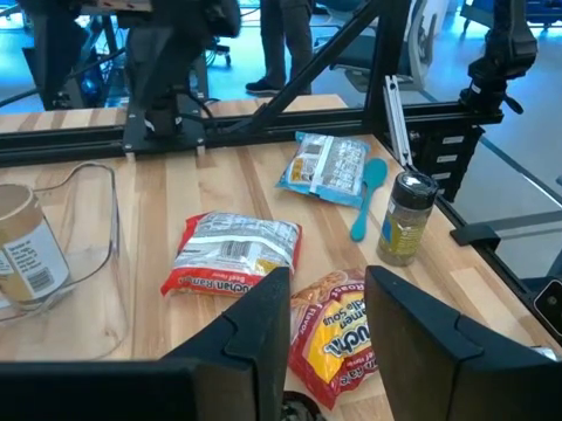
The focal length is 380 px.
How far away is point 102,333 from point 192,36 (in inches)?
10.86

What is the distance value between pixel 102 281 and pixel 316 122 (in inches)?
17.31

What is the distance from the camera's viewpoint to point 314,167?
0.524 metres

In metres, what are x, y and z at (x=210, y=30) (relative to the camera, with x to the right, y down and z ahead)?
(-0.053, -0.135, 0.288)

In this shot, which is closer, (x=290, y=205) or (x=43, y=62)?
(x=43, y=62)

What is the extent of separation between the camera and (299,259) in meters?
0.442

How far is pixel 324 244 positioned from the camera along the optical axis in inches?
18.12

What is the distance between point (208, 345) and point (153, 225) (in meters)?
0.443

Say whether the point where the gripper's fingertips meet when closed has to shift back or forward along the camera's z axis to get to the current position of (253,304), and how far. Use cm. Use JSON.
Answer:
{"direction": "back", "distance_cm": 3.0}

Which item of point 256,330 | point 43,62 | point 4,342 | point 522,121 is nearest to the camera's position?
point 256,330

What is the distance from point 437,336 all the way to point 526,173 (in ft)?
8.027

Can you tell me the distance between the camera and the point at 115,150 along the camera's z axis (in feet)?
1.956

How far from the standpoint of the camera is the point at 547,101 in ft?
9.547

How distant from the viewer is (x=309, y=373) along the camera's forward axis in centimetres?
29.7

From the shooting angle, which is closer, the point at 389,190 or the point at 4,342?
the point at 4,342

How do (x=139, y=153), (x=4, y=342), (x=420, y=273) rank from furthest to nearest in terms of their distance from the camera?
1. (x=139, y=153)
2. (x=420, y=273)
3. (x=4, y=342)

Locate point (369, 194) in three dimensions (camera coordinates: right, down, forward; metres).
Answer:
(0.126, -0.022, 0.535)

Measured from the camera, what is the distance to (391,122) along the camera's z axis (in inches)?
24.42

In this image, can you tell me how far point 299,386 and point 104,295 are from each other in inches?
8.62

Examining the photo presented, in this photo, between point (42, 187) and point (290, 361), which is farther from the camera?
point (42, 187)

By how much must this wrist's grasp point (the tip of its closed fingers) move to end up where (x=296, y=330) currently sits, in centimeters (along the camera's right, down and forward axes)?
(-0.1, 8.3, 21.5)

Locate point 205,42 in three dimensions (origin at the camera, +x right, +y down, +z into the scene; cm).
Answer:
(-5.8, -12.9, 29.5)

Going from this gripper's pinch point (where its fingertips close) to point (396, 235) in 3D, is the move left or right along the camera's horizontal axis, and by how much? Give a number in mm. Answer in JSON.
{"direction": "right", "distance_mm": 111}

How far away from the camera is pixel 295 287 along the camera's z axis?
408 millimetres

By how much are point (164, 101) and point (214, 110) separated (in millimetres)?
170

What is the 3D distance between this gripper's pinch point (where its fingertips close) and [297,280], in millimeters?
312

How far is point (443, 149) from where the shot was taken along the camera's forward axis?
2.390 ft
